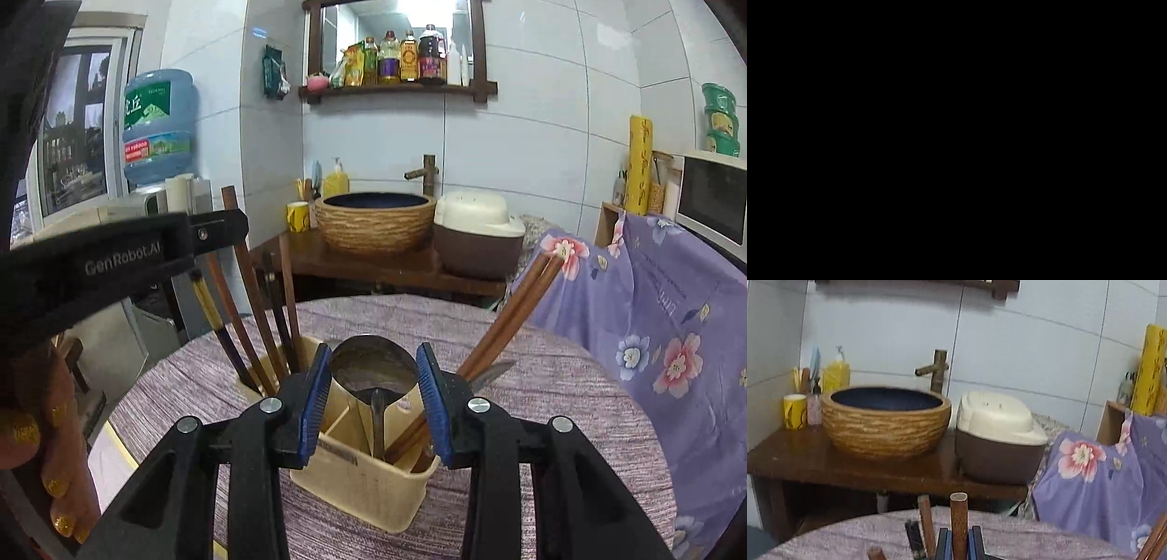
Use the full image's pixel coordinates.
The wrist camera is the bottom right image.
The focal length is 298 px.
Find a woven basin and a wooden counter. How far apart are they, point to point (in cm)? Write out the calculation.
Woven basin: pixel (887, 420), depth ≈ 68.3 cm
Wooden counter: pixel (843, 464), depth ≈ 72.1 cm
Gap in the image plane ≈ 16.3 cm
Depth gap = 72.1 − 68.3 = 3.8 cm
Straight-line distance = √(gap in the image plane² + depth gap²) = √(16.3² + 3.8²) = 16.7 cm
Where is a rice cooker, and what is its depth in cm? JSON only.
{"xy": [998, 435], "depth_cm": 66.3}
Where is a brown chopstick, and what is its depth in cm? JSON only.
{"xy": [959, 523], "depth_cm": 12.0}
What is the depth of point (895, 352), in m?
1.023
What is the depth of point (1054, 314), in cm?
101.7
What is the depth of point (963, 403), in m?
0.729
